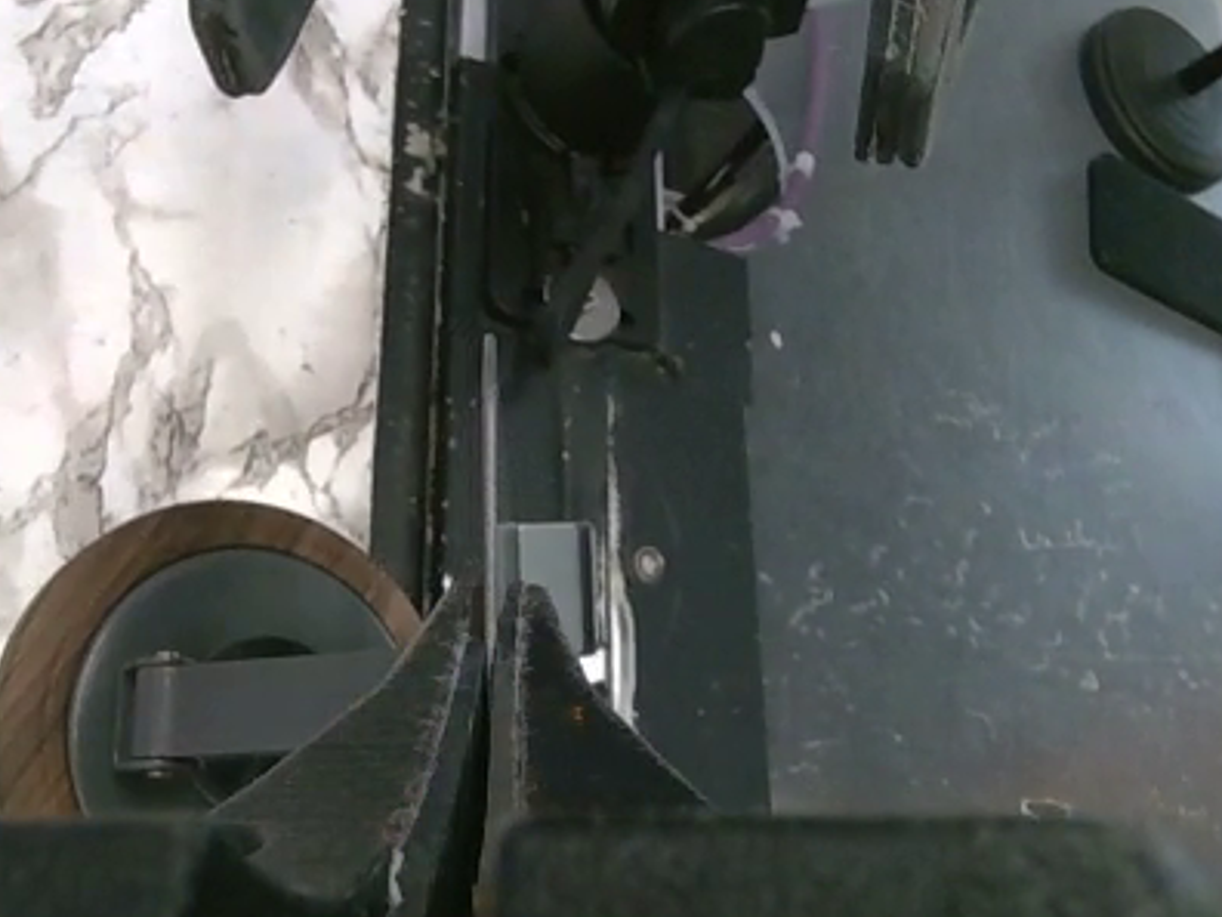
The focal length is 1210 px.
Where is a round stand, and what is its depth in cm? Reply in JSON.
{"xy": [1180, 137], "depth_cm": 66.1}
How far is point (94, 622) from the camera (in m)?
0.219
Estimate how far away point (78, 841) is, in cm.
3.4
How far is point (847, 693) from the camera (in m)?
0.447
